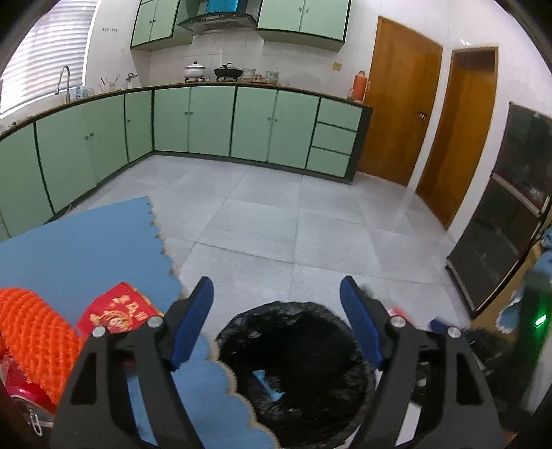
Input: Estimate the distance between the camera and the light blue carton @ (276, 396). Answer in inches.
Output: 17.4 in
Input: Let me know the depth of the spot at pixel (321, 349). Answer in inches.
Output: 17.6 in
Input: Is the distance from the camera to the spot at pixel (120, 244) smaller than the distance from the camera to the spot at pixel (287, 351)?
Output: yep
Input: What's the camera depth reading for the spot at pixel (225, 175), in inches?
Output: 68.2 in
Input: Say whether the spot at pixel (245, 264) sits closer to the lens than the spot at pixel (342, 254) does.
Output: yep
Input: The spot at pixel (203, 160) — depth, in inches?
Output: 77.5 in
